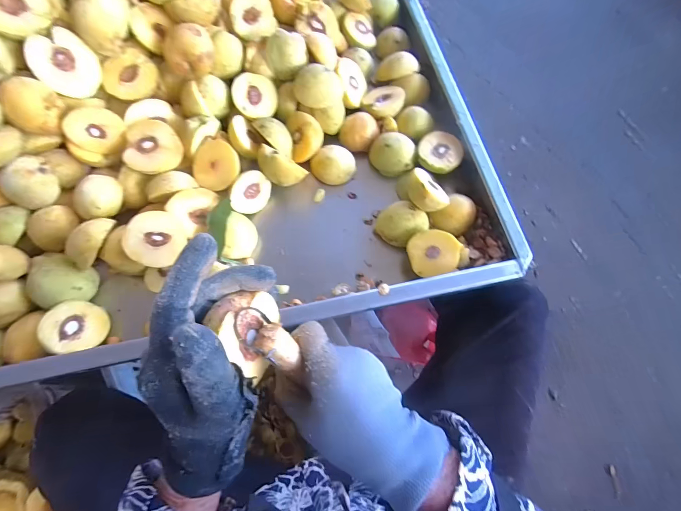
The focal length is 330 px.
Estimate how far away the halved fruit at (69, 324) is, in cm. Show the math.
Edges: (37, 327), (111, 327)
Real span ≈ 8.9 cm
Span in pixels = 111 - 37 = 74 px
Depth = focal length × real span / span in pixels = 330 × 8.9 / 74 = 39.7 cm
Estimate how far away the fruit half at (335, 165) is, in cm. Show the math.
Edges: (309, 165), (356, 165)
Real span ≈ 7.0 cm
Span in pixels = 356 - 309 = 47 px
Depth = focal length × real span / span in pixels = 330 × 7.0 / 47 = 49.1 cm
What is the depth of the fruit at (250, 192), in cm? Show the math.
Edges: (250, 170), (250, 214)
Real span ≈ 6.3 cm
Span in pixels = 214 - 170 = 44 px
Depth = focal length × real span / span in pixels = 330 × 6.3 / 44 = 47.2 cm
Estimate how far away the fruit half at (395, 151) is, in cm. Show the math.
Edges: (368, 154), (415, 154)
Real span ≈ 7.3 cm
Span in pixels = 415 - 368 = 47 px
Depth = focal length × real span / span in pixels = 330 × 7.3 / 47 = 51.3 cm
